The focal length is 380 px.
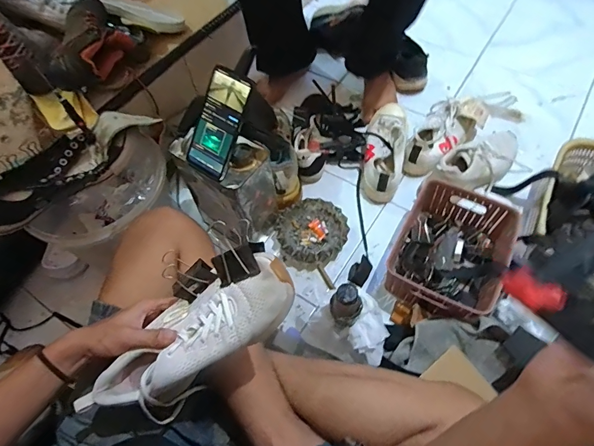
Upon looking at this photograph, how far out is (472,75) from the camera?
1.069 m

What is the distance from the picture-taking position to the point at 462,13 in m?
1.203

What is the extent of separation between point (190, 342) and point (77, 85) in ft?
2.252

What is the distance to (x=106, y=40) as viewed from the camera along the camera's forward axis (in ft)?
2.567

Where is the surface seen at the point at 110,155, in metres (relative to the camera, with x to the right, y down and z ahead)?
(-0.312, -0.113, 0.634)

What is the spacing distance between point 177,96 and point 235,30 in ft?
0.802

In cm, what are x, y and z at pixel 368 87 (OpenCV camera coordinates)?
(19.0, -35.9, 100.2)

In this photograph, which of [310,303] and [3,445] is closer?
[3,445]

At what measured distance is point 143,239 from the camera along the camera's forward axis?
56.2 cm

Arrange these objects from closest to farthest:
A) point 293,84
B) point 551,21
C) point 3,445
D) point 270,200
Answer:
point 3,445 → point 270,200 → point 293,84 → point 551,21

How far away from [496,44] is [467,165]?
0.580m

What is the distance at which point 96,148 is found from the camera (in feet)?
2.162

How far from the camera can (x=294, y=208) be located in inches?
32.53

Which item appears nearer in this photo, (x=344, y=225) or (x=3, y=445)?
(x=3, y=445)

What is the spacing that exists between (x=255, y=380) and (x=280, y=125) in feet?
1.907

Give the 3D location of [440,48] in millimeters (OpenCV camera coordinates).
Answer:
(423, -514, 1115)

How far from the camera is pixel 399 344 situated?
653 millimetres

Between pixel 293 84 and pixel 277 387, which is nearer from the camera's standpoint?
pixel 277 387

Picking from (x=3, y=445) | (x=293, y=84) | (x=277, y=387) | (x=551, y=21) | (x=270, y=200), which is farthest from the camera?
(x=551, y=21)

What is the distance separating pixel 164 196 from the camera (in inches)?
34.63

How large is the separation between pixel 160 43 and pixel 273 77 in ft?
0.973

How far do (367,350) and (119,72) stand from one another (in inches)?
30.40

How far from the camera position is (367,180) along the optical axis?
85.4cm
